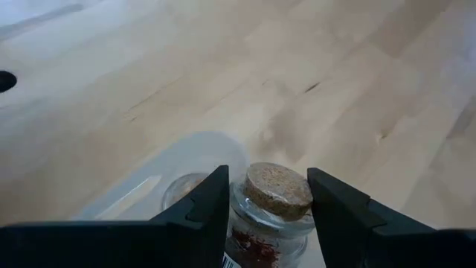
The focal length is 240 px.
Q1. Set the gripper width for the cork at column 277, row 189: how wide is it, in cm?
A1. About 2.6 centimeters across.

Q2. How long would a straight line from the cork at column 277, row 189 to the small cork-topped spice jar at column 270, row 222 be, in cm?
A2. approx 1.2 centimeters

